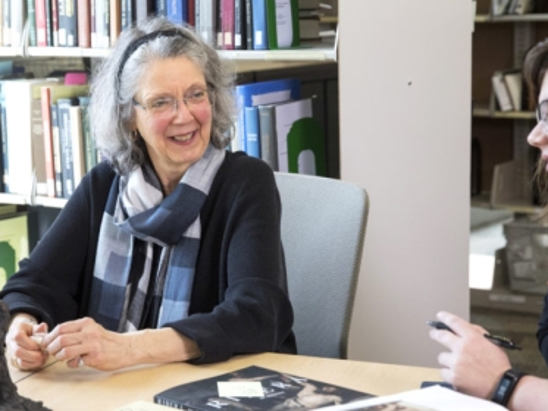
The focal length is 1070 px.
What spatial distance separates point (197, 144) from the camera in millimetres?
2104

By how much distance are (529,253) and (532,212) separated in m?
0.18

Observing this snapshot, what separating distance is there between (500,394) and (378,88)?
3.96 feet

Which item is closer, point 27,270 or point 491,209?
point 27,270

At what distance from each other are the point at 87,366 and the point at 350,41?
3.86ft

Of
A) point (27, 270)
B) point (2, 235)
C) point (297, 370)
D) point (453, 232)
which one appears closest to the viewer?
point (297, 370)

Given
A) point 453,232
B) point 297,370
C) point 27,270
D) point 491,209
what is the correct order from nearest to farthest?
point 297,370, point 27,270, point 453,232, point 491,209

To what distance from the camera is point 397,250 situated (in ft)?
8.85

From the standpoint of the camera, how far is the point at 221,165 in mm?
2115

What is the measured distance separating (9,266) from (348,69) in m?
1.43

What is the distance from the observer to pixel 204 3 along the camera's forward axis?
2.76 m

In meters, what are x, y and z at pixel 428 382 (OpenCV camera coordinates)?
(0.23, 0.26, 1.63)

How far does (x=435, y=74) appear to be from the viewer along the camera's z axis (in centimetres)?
260

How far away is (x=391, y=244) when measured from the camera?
8.84 feet

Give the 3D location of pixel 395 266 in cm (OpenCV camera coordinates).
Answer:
(30, 15, 270)

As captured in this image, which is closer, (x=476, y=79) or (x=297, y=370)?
(x=297, y=370)

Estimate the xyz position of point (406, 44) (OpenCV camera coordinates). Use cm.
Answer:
(31, -38, 258)

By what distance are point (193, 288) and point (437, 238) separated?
0.85 meters

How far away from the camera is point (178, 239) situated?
6.79ft

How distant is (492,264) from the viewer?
4.93m

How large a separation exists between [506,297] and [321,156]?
6.63 feet

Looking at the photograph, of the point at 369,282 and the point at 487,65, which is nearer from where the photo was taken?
the point at 369,282

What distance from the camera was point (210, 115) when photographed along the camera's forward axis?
2137 millimetres
